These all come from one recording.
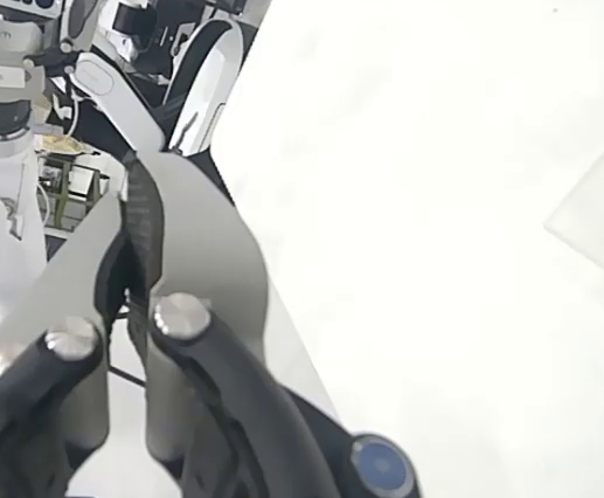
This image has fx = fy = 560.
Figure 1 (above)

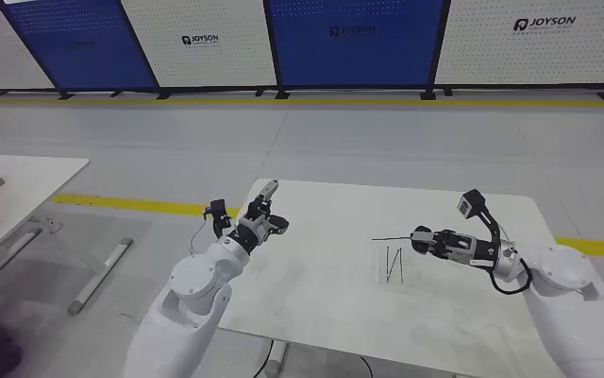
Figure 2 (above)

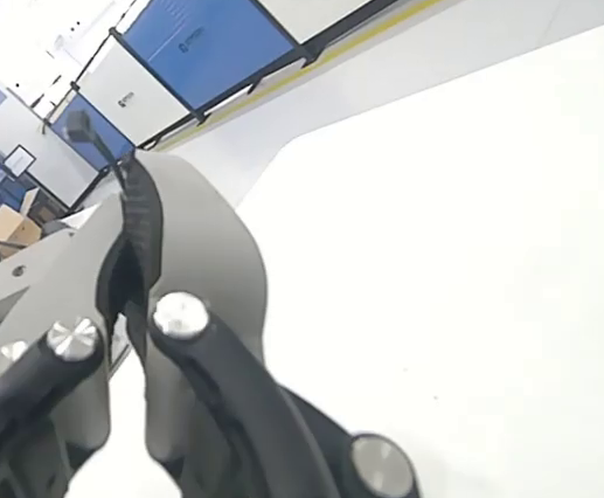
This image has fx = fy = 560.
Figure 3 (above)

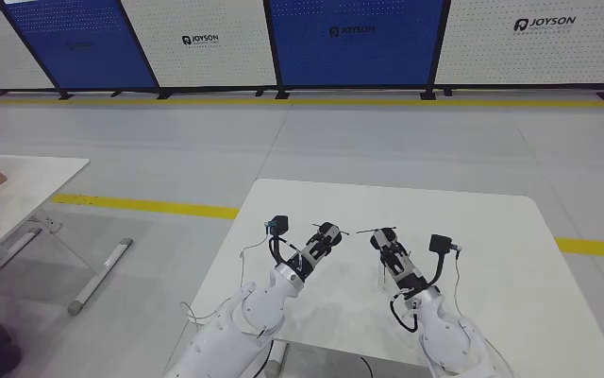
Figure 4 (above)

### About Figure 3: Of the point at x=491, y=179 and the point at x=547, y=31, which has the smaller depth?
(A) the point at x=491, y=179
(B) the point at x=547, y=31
A

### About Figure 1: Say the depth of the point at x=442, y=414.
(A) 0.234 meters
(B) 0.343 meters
B

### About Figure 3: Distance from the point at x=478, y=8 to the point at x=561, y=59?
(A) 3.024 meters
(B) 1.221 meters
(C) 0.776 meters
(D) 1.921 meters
D

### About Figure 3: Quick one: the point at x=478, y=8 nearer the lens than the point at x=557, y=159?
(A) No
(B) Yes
A

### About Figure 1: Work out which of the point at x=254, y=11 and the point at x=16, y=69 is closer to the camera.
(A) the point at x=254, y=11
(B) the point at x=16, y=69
B

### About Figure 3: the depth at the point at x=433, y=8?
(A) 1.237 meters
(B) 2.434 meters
B

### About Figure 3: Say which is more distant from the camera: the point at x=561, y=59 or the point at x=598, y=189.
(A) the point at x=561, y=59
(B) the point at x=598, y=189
A

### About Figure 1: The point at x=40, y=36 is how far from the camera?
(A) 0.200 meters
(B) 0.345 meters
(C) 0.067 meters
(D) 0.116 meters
B

